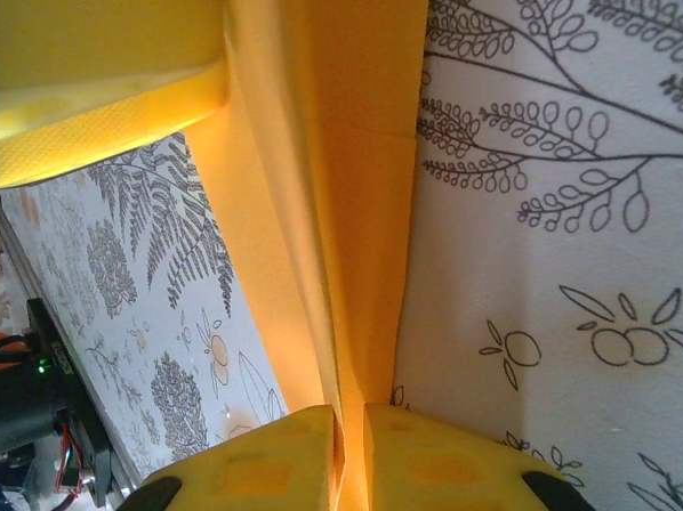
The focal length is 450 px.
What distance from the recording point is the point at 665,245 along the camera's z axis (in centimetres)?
5.2

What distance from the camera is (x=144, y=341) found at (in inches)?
8.11

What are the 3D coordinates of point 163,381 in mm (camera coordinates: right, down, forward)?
(-78, 55, 195)

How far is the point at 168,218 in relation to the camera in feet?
0.523

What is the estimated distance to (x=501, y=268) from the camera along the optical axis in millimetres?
68

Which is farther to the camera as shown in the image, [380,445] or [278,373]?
[278,373]

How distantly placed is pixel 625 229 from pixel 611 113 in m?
0.014

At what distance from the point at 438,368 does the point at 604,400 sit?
1.10 inches

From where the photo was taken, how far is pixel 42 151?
0.336 ft

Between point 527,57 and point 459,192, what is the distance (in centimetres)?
2.1

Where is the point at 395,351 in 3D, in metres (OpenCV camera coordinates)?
(0.011, 0.019, 0.088)

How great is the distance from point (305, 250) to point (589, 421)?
2.04 inches

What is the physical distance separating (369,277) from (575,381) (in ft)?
0.118

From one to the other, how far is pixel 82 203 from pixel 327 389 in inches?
8.47

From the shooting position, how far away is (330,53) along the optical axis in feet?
0.225

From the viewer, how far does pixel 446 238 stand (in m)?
0.075

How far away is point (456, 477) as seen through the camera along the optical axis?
6.4cm

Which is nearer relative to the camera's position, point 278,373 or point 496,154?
point 496,154

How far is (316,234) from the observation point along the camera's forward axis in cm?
7.8

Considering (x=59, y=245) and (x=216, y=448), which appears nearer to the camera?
(x=216, y=448)

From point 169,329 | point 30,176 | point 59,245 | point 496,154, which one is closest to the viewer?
point 496,154

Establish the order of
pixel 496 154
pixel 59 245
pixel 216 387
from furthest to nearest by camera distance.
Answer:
pixel 59 245, pixel 216 387, pixel 496 154

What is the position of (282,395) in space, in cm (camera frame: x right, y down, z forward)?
(-1.6, 3.8, 12.0)
